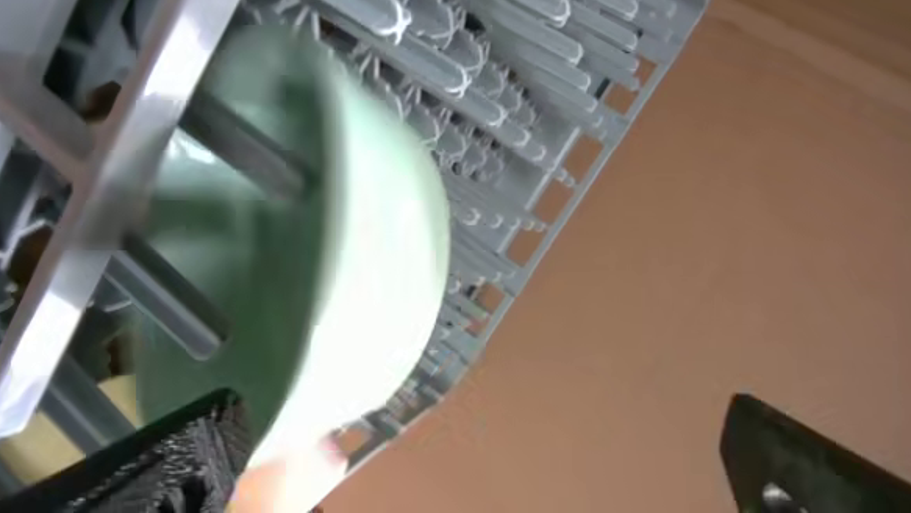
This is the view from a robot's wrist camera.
Prompt: Compute the distance from the fingertips to the grey rack located at column 518, row 91.
Response: Approx. 32.6cm.

